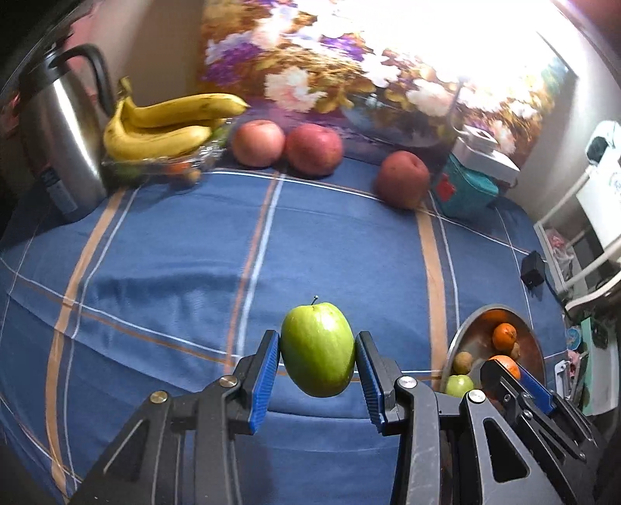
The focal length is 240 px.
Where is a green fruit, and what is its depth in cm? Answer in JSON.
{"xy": [318, 349], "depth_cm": 10.2}
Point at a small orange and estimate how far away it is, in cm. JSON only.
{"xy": [505, 335], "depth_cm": 22.2}
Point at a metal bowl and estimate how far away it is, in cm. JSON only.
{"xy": [473, 337], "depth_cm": 23.8}
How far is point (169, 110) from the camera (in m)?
0.209
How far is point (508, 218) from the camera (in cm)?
39.0
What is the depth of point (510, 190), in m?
0.419
